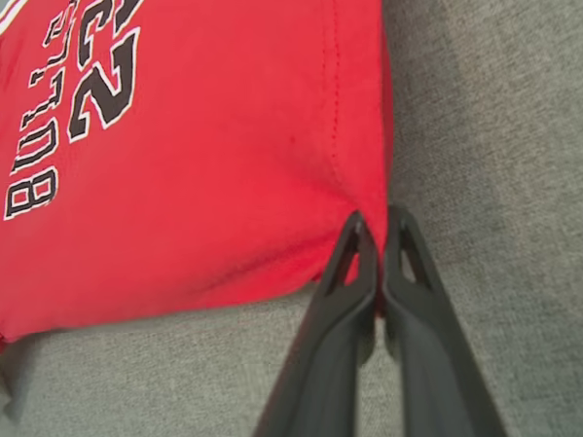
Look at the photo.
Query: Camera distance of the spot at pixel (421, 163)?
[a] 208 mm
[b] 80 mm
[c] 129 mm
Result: c
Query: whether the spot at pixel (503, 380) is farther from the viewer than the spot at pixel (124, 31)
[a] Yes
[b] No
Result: b
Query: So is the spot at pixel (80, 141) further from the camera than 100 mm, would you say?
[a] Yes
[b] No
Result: a
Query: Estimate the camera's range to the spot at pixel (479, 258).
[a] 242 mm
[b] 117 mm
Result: b
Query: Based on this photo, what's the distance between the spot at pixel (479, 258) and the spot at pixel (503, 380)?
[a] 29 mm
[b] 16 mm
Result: a
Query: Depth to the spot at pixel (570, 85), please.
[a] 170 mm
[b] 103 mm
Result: b
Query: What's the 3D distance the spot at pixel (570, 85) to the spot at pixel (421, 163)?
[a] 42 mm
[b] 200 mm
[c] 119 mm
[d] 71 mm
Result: a
